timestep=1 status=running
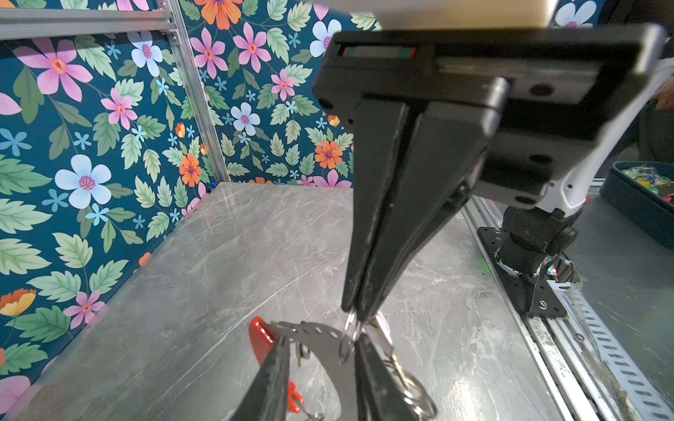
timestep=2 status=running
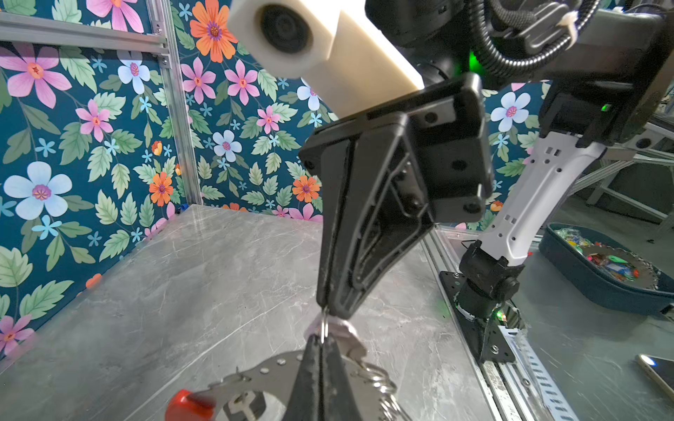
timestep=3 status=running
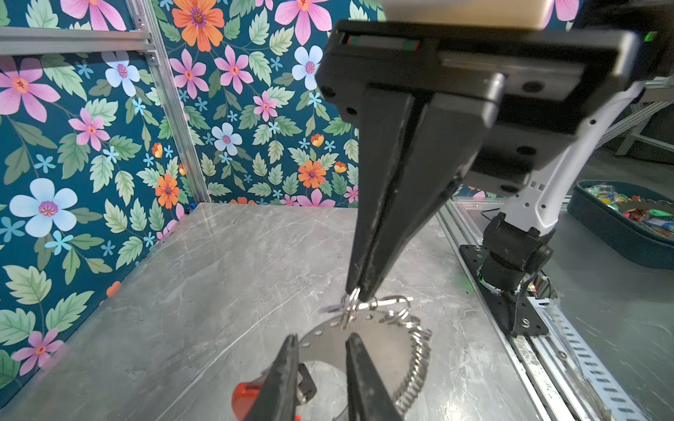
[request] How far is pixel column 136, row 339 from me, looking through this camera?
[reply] 39.5 cm
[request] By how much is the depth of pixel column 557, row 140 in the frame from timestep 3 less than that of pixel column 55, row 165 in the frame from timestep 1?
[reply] 29.1 cm
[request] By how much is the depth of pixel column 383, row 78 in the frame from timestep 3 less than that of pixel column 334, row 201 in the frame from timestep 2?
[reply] 2.5 cm
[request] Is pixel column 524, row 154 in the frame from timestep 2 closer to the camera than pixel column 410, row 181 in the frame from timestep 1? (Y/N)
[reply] N
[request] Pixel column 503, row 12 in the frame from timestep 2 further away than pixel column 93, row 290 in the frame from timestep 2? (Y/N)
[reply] N
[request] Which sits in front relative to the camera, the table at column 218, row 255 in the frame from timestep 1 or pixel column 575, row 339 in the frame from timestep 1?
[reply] pixel column 575, row 339 in the frame from timestep 1
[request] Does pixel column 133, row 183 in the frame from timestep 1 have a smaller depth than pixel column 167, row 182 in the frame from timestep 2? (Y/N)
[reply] Y
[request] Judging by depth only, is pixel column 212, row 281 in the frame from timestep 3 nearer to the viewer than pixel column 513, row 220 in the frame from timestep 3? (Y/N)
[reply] N
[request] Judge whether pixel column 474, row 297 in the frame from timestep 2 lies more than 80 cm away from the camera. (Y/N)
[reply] N
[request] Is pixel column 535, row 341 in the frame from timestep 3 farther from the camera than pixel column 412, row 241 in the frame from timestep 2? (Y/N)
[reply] Y
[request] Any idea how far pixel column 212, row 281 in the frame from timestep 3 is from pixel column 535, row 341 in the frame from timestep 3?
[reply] 58.4 cm
